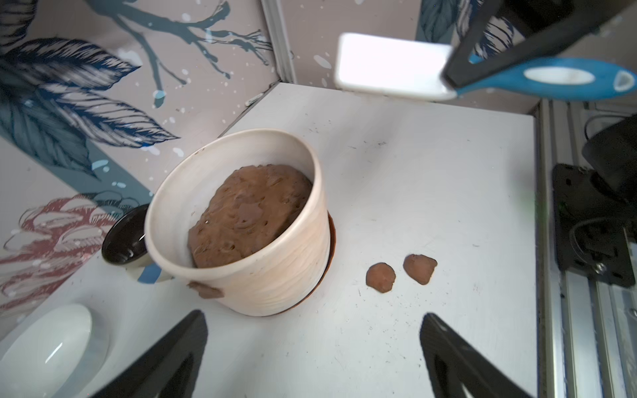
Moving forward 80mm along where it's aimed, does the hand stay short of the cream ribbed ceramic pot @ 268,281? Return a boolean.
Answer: True
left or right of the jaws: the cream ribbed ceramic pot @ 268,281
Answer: Left.
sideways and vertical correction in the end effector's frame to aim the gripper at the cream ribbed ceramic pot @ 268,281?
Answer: Left 46mm, then down 88mm.
